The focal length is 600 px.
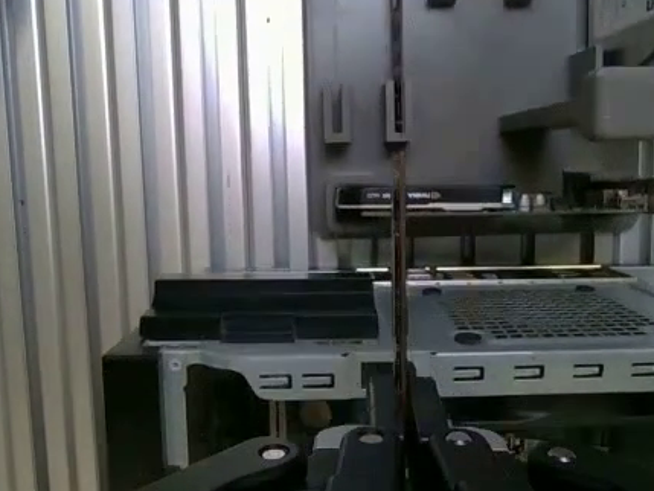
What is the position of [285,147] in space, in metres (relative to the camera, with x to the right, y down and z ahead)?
(-0.025, -0.060, 0.369)

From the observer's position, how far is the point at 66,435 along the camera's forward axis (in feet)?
1.300

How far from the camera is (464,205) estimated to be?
0.295m

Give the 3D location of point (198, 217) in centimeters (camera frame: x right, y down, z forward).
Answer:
(-7.8, -1.7, 37.5)

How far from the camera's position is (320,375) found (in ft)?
0.699

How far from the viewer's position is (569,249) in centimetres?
37.9

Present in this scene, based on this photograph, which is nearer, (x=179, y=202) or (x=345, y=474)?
(x=345, y=474)

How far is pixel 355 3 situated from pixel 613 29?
5.71 inches

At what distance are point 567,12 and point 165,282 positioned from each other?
0.917 feet

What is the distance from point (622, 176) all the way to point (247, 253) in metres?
0.239

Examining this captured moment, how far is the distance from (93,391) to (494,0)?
346 mm

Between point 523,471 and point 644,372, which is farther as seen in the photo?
point 644,372

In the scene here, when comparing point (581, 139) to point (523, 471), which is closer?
point (523, 471)

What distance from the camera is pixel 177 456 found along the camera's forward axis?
22.4 cm

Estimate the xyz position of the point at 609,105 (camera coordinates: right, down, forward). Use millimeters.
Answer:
(110, -54, 227)

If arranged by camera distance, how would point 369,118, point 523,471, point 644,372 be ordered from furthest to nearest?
point 369,118 > point 644,372 > point 523,471

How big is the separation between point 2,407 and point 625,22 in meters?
0.435

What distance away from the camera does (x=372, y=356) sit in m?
0.214

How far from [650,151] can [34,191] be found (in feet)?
1.262

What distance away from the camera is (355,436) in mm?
116

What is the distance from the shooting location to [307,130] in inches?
14.31

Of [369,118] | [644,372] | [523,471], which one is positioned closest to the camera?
[523,471]

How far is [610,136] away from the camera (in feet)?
0.751
